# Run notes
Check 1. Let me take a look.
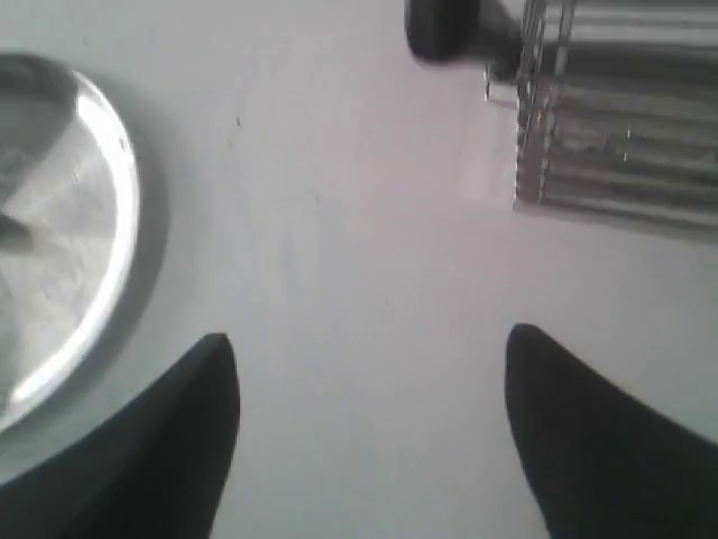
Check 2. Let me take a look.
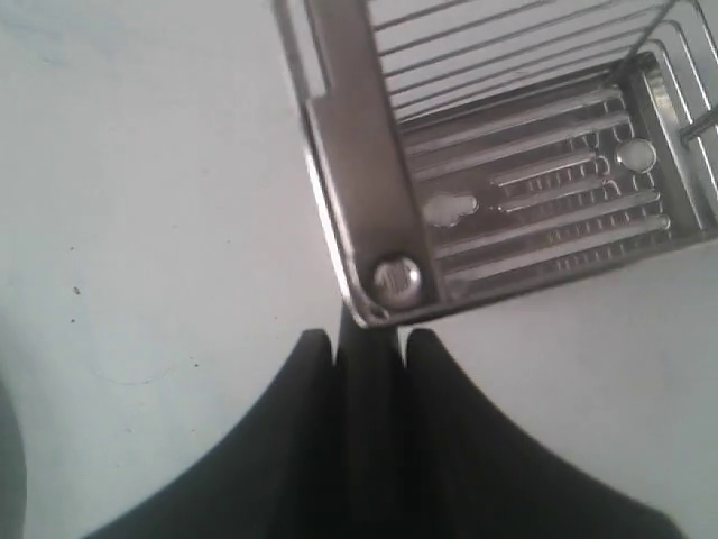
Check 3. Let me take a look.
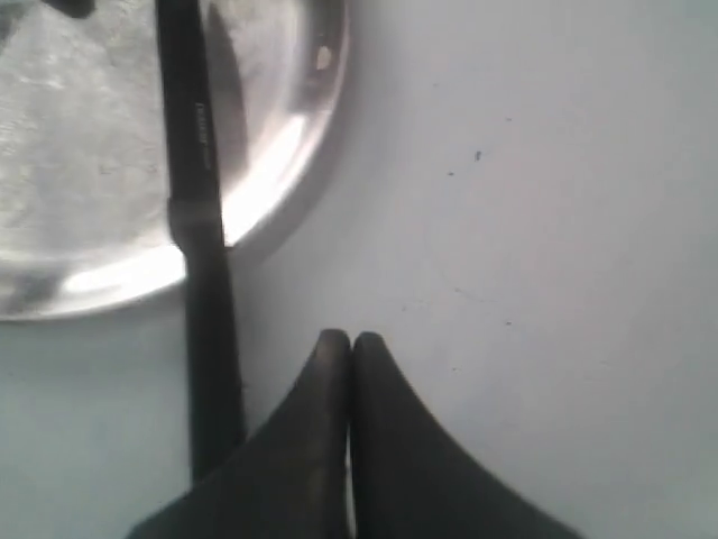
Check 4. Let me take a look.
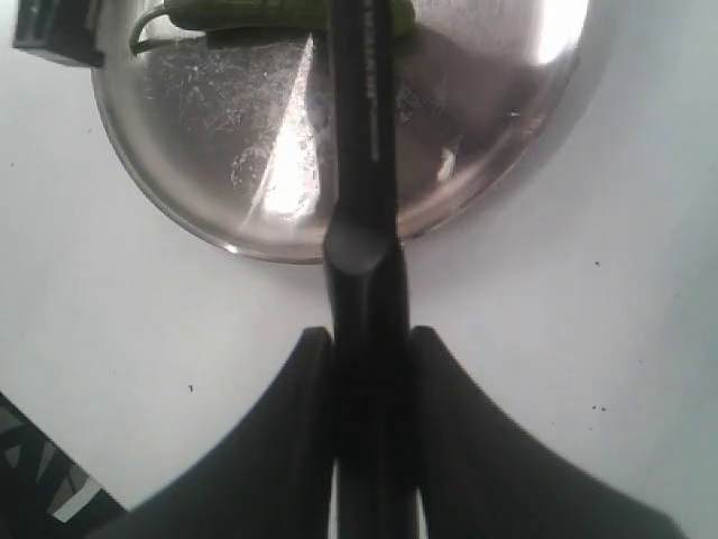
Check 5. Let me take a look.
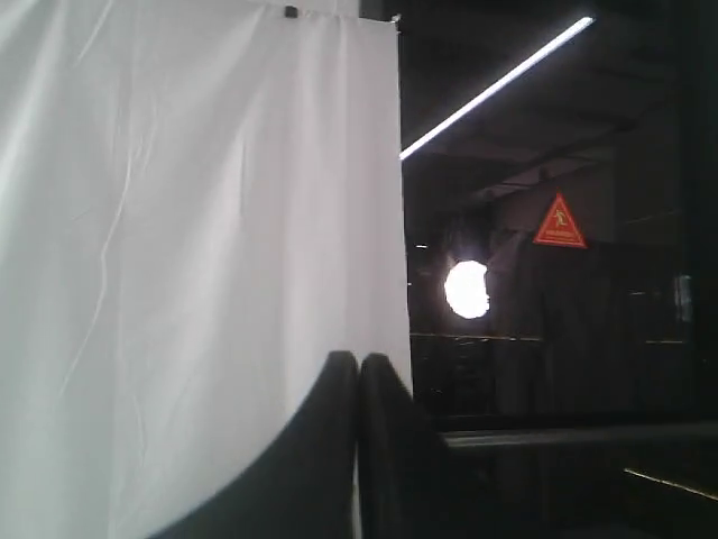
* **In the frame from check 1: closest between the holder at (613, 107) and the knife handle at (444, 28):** the knife handle
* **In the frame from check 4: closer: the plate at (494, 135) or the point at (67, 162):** the plate at (494, 135)
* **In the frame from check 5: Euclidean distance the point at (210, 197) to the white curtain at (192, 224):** 3.4 centimetres
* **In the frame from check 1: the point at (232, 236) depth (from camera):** 35.6 centimetres
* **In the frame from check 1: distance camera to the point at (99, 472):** 7.1 centimetres
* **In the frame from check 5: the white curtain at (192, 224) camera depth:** 56.0 centimetres
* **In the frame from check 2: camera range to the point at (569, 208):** 28.6 centimetres
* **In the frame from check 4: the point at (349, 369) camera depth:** 10.7 centimetres
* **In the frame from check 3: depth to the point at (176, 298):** 23.6 centimetres
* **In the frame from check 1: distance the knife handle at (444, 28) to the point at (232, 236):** 24.9 centimetres
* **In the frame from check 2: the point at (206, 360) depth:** 28.6 centimetres
